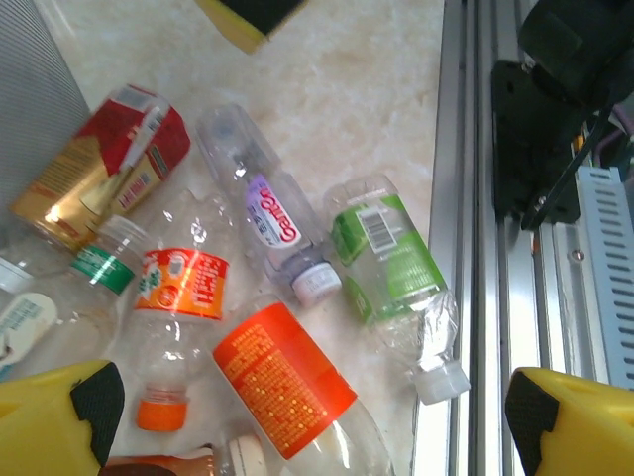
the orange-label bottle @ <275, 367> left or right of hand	left
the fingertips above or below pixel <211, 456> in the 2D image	above
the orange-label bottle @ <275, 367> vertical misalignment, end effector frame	down by 88 mm
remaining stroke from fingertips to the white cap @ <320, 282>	158 mm
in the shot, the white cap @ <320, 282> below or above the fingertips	above
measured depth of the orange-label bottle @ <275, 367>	220 mm
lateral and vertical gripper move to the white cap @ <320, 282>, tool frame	right by 5 mm, then down by 70 mm
